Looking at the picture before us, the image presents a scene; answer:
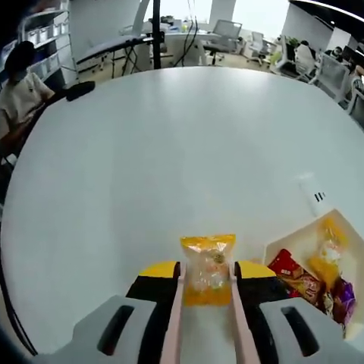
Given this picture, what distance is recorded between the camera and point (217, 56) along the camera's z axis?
267.6 cm

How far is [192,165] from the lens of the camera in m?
0.20

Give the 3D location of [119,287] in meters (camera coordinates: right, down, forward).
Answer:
(-0.069, 0.105, 0.129)

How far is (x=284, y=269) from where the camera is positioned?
11.3 cm

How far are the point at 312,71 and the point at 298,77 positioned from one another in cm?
98.4

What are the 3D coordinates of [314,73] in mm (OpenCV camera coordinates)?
(2119, -1938, 1535)

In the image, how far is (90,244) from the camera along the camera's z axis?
0.15 m

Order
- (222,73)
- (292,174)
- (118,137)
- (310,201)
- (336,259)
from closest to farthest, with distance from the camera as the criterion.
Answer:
(336,259), (310,201), (292,174), (118,137), (222,73)

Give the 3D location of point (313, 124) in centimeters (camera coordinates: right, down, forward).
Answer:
(30.8, -14.5, 27.1)

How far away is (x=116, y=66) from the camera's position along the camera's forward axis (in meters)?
2.63

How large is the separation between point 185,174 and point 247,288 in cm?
15.0

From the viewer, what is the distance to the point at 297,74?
1311 mm

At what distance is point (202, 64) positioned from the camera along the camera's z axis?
1.59 m

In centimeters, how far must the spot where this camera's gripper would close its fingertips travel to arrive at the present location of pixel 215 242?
1.1

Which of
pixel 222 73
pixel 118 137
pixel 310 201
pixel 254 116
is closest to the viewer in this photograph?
pixel 310 201

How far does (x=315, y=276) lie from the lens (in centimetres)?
10.3

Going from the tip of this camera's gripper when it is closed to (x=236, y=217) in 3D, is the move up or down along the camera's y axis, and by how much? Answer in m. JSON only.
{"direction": "up", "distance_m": 0.021}

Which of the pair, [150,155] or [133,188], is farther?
[150,155]

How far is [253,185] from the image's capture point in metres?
0.19

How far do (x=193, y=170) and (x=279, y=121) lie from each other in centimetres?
21.7

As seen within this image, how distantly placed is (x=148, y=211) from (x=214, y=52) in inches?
99.82

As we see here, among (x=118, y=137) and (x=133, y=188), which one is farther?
(x=118, y=137)

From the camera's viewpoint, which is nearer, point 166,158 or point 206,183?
point 206,183

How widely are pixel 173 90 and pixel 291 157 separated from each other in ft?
0.92

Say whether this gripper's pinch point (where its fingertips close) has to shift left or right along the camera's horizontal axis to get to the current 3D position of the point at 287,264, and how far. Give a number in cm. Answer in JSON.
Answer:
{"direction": "right", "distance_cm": 6.7}

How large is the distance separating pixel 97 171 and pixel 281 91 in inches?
19.71

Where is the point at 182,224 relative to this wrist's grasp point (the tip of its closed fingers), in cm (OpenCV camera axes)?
(-3.2, -1.6, 4.2)
